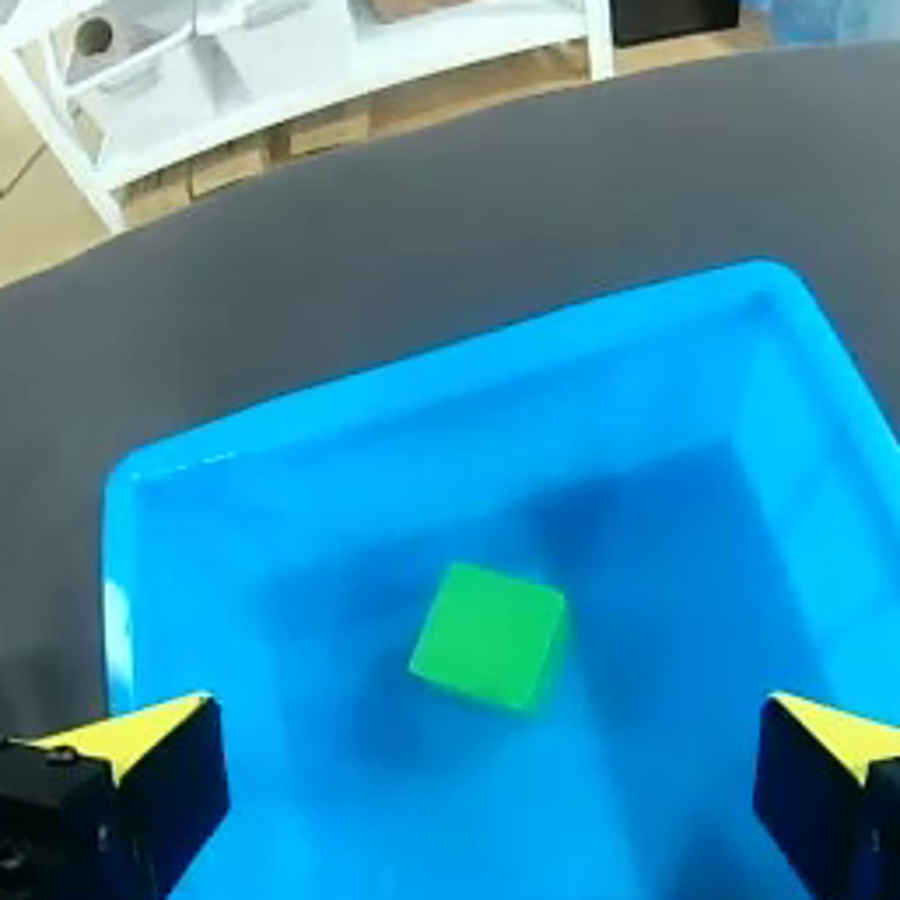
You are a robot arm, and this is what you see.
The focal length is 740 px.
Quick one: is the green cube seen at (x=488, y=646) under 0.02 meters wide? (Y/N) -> N
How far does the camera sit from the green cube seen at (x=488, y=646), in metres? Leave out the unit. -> 0.166
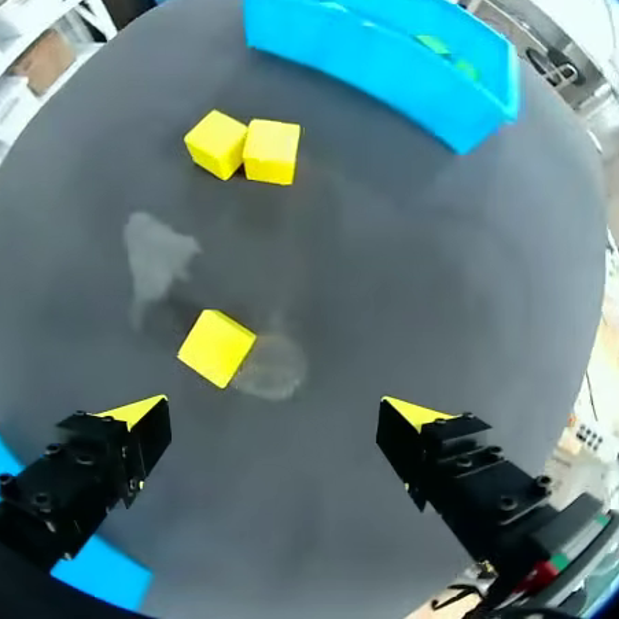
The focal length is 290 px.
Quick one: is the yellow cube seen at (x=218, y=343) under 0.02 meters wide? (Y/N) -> N
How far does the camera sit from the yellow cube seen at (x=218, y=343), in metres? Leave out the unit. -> 0.145
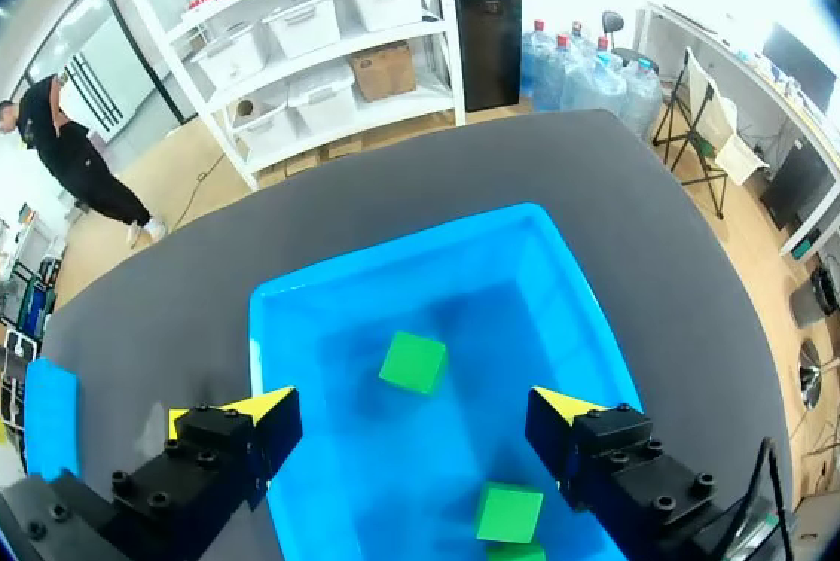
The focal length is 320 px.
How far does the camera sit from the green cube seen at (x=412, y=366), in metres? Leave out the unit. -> 0.165
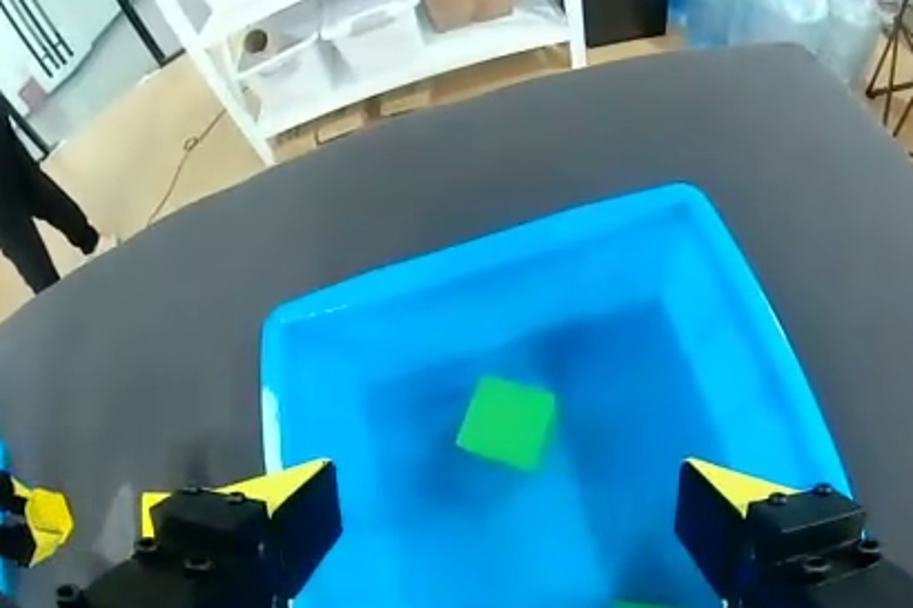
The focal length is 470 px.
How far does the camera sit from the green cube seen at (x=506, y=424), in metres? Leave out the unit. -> 0.166
